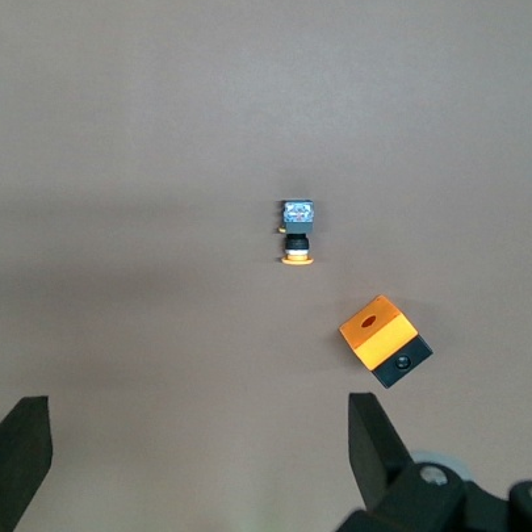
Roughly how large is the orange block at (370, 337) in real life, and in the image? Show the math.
Actual size: about 7.1 cm
Edge pixels: (353, 351), (401, 312)
Size in pixels = sqrt((401 - 353)^2 + (351 - 312)^2) = 62 px
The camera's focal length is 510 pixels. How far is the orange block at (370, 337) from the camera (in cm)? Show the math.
Distance = focal length * actual size / size in pixels = 510 * 7.1 / 62 = 58.4 cm
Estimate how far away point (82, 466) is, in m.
0.676
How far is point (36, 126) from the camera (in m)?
0.603
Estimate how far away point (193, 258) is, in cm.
63.6
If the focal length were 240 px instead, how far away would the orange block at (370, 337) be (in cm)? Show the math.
Distance = focal length * actual size / size in pixels = 240 * 7.1 / 62 = 27.5 cm
